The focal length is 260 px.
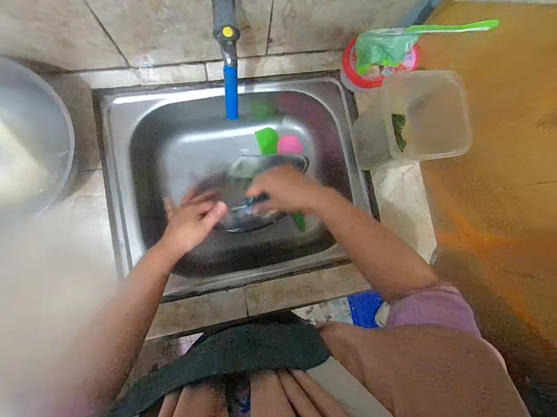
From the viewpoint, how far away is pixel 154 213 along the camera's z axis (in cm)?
58.1

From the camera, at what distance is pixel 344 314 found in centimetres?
123.1

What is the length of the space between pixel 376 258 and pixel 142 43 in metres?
0.493

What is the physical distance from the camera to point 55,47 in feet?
1.358

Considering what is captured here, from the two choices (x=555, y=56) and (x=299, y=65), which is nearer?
(x=555, y=56)

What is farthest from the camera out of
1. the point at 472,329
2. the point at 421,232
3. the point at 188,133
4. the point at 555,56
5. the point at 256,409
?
the point at 188,133

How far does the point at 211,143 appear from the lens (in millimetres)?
634

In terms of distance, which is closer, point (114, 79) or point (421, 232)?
point (114, 79)

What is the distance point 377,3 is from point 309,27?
11.4 centimetres

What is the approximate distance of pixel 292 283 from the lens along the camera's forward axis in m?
0.505

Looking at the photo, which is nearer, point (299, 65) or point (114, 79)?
point (114, 79)

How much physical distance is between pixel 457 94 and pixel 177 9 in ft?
1.440

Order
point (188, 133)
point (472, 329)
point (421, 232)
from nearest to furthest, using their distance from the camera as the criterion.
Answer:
point (472, 329), point (421, 232), point (188, 133)

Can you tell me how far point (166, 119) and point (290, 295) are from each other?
440mm

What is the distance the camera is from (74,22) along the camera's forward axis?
369 mm

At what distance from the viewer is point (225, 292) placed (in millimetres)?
480

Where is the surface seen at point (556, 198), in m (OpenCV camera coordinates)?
(0.467, -0.016, 0.445)

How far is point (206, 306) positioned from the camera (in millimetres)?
469

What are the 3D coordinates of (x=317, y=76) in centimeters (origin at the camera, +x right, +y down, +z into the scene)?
(8.1, -27.5, 55.2)

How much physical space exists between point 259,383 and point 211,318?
0.785ft

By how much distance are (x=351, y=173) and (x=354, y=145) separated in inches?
2.27

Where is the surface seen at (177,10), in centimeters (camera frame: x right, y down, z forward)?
(-14.6, -28.9, 38.5)

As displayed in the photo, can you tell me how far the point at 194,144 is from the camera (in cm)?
61.5
